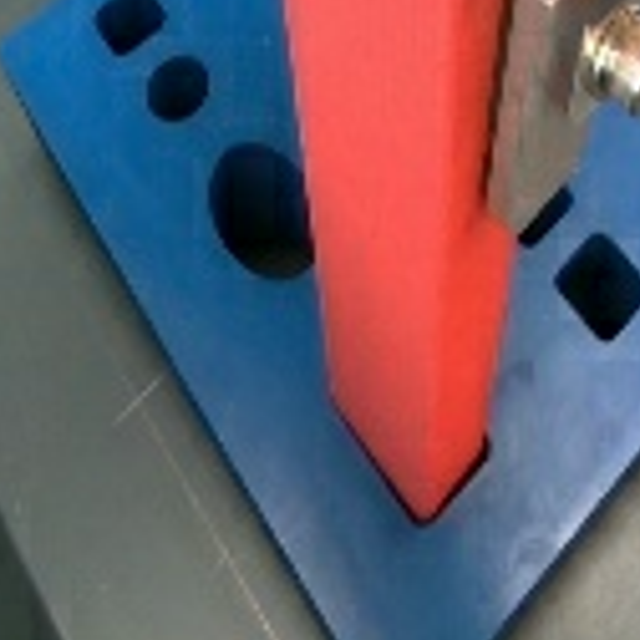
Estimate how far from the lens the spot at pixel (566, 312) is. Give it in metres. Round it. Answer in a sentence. The spot at pixel (566, 312) appears at a camera distance of 0.24 m.
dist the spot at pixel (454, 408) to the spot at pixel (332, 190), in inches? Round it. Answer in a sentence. The direct distance between the spot at pixel (454, 408) and the spot at pixel (332, 190) works out to 2 in.
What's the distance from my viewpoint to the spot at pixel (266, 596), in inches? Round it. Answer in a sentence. The depth of the spot at pixel (266, 596) is 11 in.
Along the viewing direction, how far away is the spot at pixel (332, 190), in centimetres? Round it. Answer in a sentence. The spot at pixel (332, 190) lies at roughly 17 cm from the camera.
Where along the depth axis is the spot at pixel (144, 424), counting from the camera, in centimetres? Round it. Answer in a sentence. The spot at pixel (144, 424) sits 29 cm from the camera.
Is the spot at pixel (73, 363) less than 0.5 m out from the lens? yes
